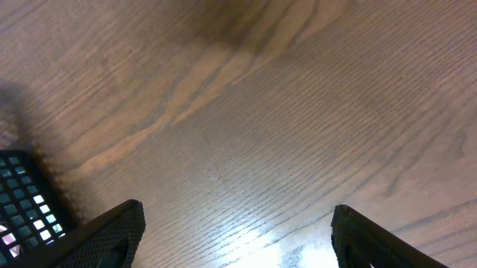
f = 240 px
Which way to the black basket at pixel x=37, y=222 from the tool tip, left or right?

left

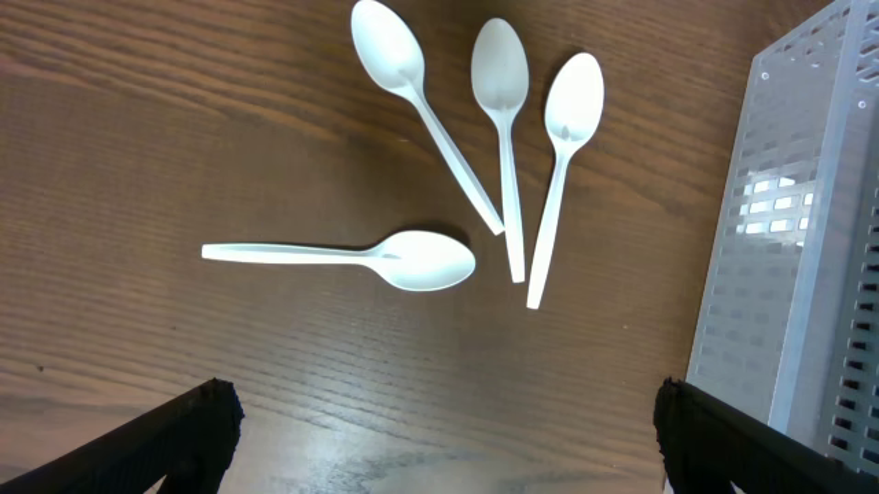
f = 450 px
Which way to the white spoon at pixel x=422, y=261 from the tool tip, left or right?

left

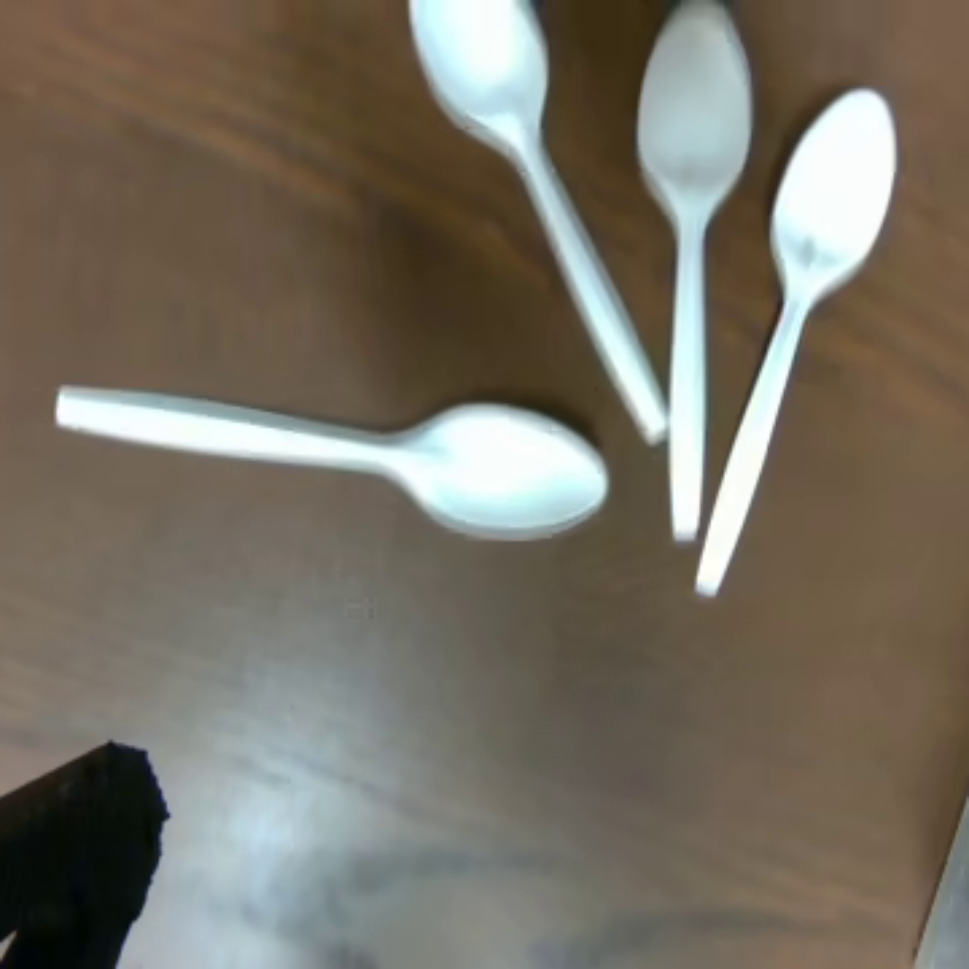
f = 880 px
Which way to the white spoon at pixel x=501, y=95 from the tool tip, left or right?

left

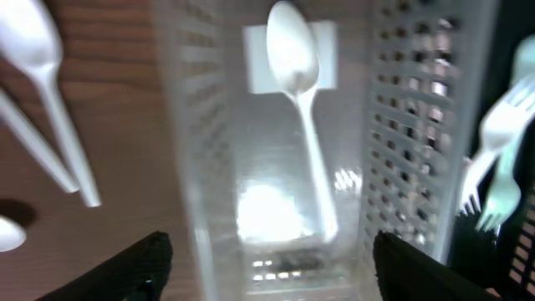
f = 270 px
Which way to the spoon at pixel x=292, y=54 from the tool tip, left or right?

right

